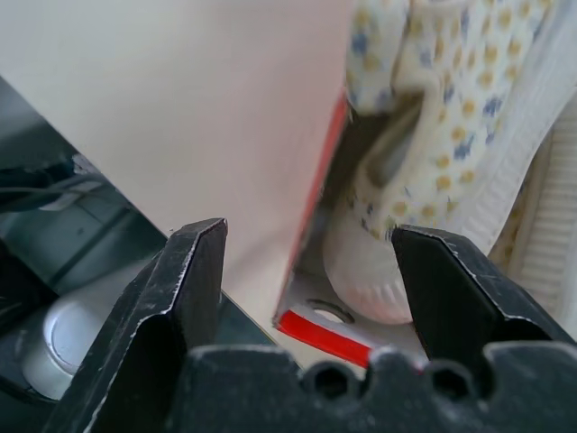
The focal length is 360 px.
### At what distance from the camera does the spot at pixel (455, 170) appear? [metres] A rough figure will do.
0.11

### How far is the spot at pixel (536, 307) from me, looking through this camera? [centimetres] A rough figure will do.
6

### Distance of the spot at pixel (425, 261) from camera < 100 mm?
yes

